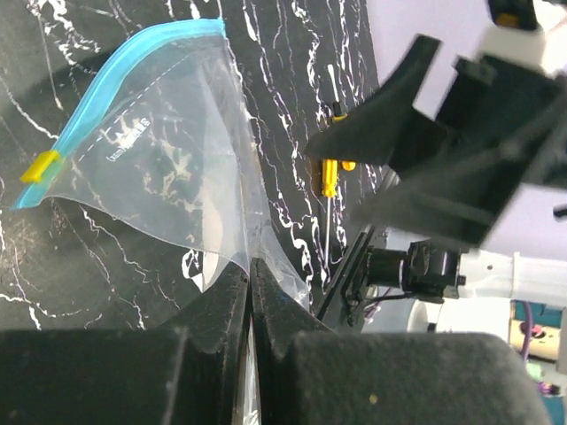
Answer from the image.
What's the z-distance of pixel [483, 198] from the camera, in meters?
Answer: around 0.225 meters
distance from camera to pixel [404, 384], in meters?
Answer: around 0.031 meters
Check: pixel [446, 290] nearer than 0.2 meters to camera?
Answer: no
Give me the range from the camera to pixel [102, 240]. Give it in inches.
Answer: around 9.1 inches
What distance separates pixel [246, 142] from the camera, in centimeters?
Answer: around 36.0 centimeters
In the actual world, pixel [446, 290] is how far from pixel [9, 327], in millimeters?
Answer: around 525 millimeters
